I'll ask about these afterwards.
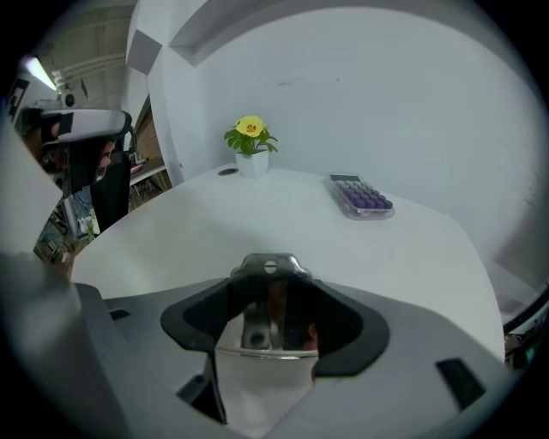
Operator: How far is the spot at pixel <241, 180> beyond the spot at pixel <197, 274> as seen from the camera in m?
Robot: 0.21
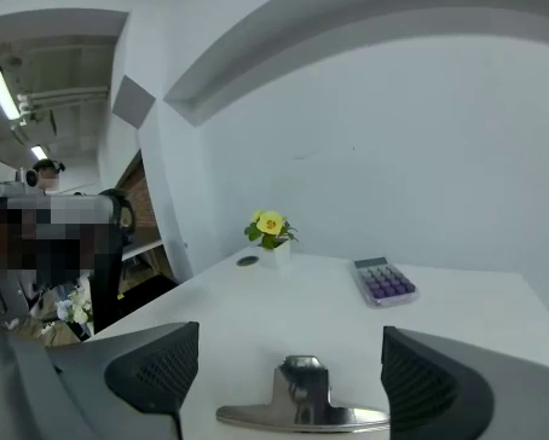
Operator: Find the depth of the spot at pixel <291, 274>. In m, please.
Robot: 0.42
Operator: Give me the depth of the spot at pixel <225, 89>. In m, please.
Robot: 0.71
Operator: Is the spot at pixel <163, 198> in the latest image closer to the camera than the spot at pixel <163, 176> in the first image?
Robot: yes
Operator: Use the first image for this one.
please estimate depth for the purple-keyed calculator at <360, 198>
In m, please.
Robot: 0.19
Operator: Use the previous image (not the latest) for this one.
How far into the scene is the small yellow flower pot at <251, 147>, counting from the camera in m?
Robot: 0.28
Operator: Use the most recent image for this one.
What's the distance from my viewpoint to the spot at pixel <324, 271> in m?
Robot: 0.41
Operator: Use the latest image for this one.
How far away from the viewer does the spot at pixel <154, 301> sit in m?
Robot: 0.39
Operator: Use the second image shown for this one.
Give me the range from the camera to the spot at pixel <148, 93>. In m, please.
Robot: 0.71
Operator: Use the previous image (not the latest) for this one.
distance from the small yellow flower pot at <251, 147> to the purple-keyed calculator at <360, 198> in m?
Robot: 0.26
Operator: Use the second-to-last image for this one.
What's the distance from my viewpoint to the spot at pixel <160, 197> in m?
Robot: 0.29
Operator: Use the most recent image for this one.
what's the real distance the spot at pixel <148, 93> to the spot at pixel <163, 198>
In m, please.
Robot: 0.52
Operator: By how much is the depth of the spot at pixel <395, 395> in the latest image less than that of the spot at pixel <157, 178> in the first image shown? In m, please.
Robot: 1.71
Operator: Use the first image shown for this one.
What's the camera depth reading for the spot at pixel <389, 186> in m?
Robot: 0.33
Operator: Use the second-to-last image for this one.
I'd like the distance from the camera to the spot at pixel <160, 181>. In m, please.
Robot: 1.81
